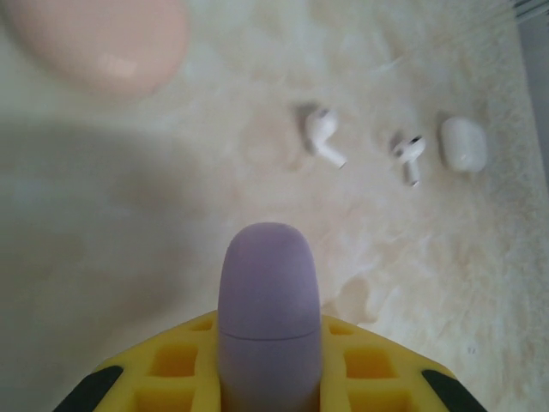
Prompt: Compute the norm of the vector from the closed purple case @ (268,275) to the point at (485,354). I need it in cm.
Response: Somewhere around 30.4 cm.

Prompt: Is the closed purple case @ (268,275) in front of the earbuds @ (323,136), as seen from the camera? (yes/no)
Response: Yes.

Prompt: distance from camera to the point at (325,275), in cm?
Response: Looks like 16.3 cm.

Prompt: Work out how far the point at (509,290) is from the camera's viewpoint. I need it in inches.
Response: Estimated at 13.8 in.

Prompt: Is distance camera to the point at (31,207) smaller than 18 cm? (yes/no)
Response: Yes.

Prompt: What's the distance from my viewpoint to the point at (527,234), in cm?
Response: 43.3 cm or so.

